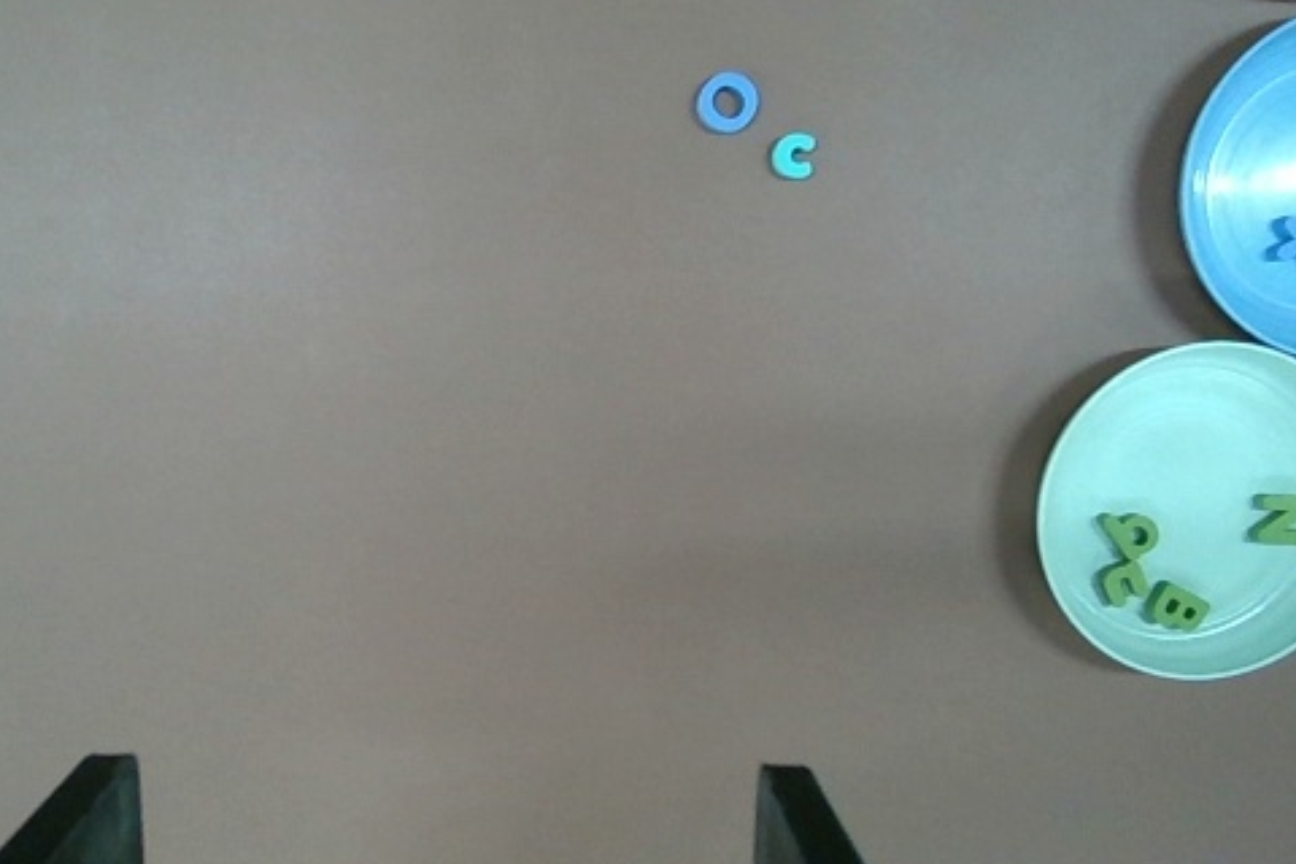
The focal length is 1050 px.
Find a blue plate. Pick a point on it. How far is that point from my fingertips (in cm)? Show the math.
Where the fingertips would meet: at (450, 814), depth ≈ 16.4 cm
Blue plate: at (1278, 152), depth ≈ 59.8 cm
Ahead = object depth - fingertip depth = 59.8 - 16.4 = 43.4 cm
Right of the fingertips ≈ 45.0 cm
Down from the fingertips ≈ -21.6 cm
Distance = sqrt(ahead^2 + right^2 + down^2) = sqrt(43.4^2 + 45.0^2 + (-21.6)^2) = 66.1 cm
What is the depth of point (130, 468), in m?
0.617
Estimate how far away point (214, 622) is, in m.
0.628
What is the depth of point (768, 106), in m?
0.595
